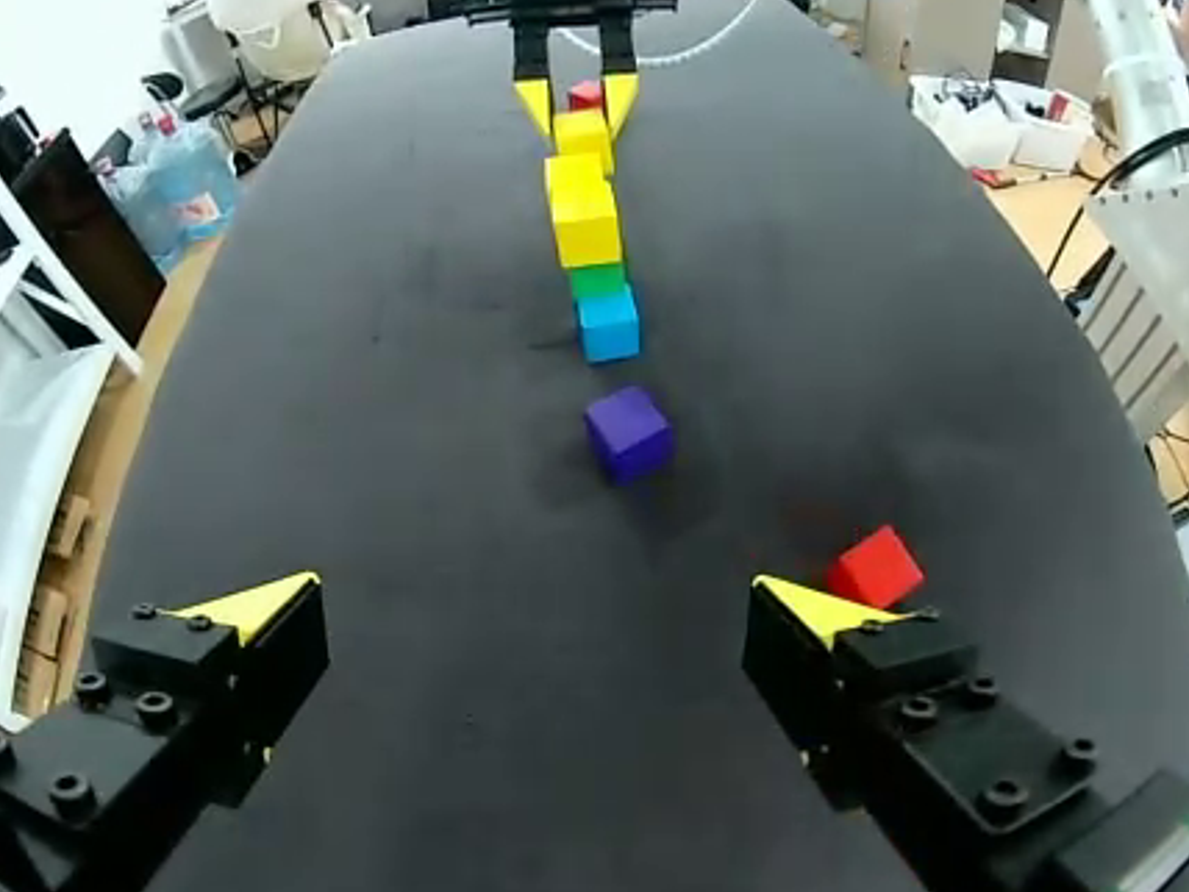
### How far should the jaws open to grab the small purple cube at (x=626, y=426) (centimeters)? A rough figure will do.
4 centimeters.

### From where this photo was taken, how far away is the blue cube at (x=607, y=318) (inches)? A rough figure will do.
12 inches.

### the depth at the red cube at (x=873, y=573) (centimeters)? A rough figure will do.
20 centimeters.

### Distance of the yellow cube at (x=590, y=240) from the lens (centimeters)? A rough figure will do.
28 centimeters.

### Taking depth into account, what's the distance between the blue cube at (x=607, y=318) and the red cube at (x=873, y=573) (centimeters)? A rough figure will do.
19 centimeters.

